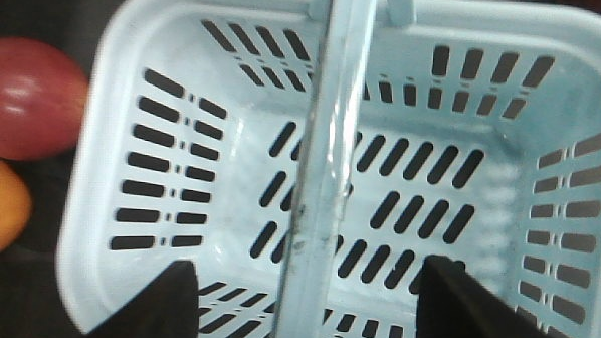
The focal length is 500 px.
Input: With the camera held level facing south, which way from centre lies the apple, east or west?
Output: east
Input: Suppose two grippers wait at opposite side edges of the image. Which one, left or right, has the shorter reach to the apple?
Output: left
